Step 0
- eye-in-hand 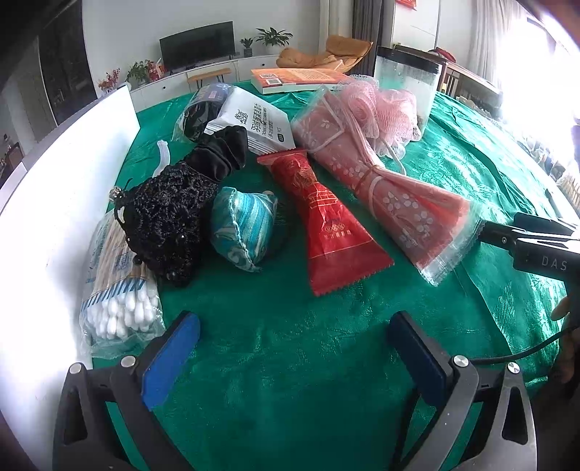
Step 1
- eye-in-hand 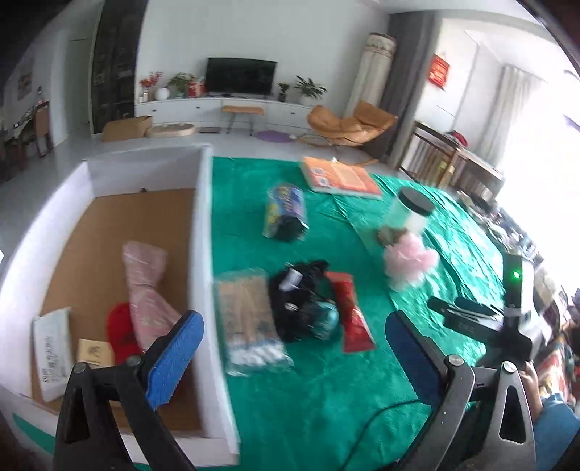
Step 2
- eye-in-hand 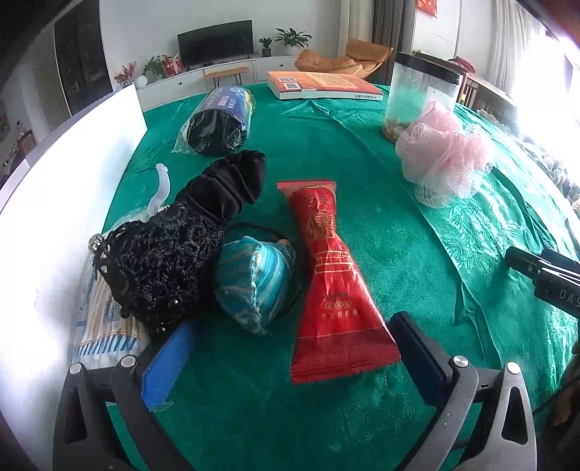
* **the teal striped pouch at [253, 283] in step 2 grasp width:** 0.035 m
